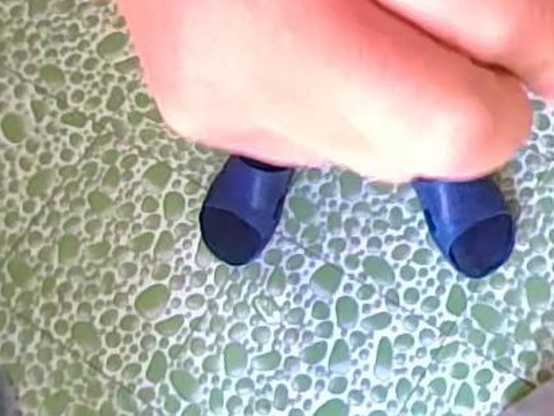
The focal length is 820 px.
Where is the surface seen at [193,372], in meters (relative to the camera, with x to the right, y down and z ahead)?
(-0.110, 0.217, 1.081)

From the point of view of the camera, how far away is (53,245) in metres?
1.154

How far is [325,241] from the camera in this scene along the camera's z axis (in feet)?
3.730

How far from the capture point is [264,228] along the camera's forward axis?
113.6cm

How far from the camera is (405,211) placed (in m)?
1.142

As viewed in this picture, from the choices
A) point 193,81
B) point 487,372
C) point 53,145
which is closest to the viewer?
point 193,81

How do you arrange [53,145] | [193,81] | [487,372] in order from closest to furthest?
[193,81] → [487,372] → [53,145]

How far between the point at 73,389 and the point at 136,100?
1.387 feet

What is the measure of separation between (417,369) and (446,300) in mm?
103

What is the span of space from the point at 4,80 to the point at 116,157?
0.697 feet

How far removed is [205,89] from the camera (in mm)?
186

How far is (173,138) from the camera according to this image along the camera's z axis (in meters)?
1.192

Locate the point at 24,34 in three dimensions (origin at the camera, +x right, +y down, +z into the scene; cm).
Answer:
(-37.7, -25.9, 124.1)

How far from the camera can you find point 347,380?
1.068 metres

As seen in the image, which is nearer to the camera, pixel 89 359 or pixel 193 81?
pixel 193 81

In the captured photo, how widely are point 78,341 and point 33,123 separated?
33.6cm

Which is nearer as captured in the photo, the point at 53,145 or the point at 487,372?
the point at 487,372

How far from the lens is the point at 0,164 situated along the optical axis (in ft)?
3.911

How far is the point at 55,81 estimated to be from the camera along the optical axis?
4.024 feet

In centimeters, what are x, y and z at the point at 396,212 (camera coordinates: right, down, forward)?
(16.8, 0.7, 114.2)

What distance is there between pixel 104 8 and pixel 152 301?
46.1cm

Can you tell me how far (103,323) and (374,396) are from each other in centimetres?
37.7

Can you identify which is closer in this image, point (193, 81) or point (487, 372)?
point (193, 81)
